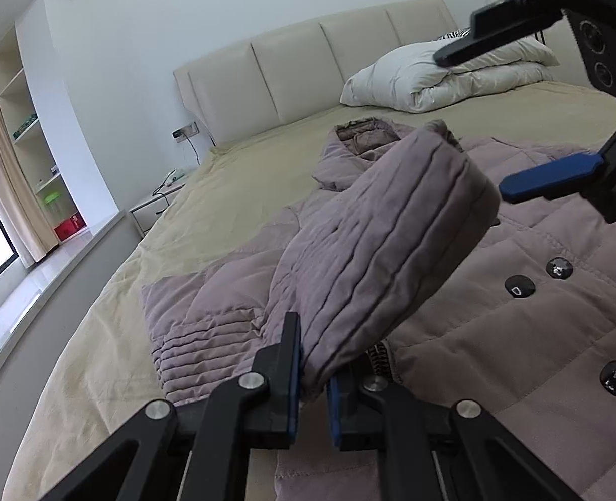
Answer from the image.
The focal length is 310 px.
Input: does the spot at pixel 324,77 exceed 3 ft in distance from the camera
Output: yes
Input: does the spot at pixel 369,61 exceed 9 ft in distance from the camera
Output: no
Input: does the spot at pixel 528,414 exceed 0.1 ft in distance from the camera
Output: yes
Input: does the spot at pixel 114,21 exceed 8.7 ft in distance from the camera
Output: no
